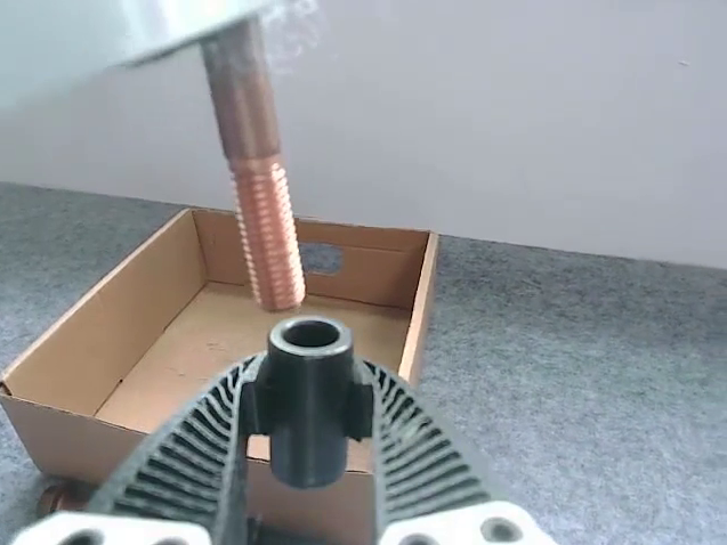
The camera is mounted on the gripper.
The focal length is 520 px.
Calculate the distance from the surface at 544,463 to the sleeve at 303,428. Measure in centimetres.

20.7

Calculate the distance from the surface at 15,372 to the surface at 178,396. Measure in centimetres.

9.2

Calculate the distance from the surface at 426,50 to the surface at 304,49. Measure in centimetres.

9.8

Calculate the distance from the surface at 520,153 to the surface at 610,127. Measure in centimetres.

6.4

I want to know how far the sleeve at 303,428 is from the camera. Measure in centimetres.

11.2

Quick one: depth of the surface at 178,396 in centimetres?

31.4

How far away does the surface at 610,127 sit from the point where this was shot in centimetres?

38.3

